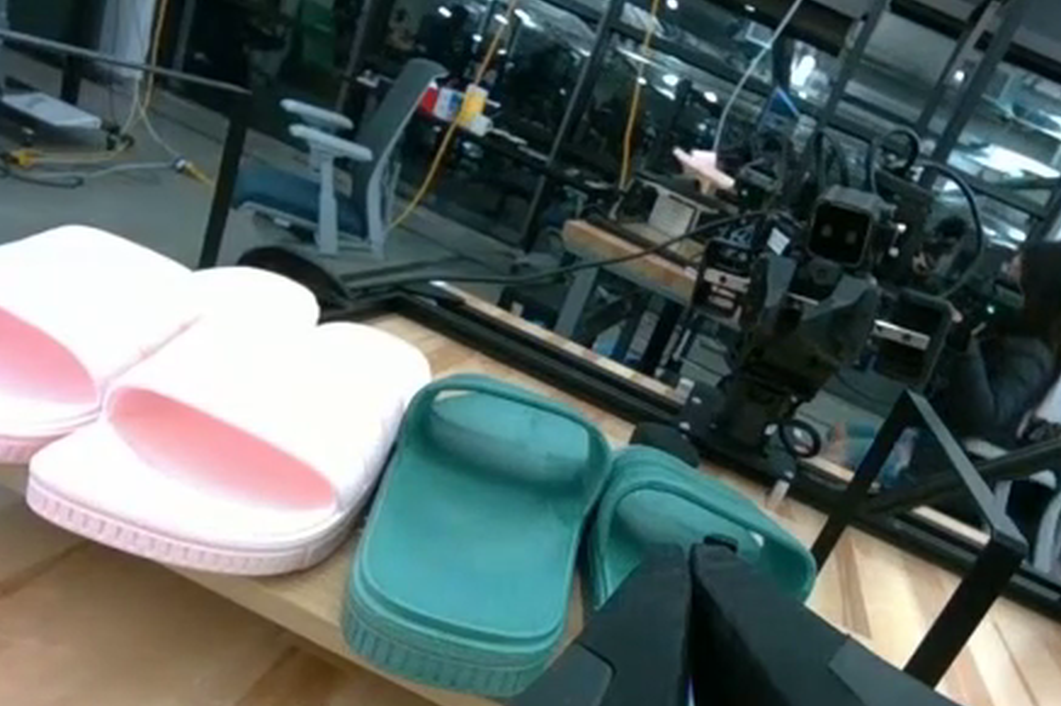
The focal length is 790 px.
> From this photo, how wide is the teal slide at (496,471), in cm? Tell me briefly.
Approximately 7.9 centimetres.
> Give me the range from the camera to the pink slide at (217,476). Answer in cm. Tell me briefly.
About 28.9 centimetres.
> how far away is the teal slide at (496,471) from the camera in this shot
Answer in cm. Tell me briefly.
Somewhere near 34.5 centimetres.
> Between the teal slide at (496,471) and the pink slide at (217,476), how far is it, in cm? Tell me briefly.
approx 11.1 centimetres
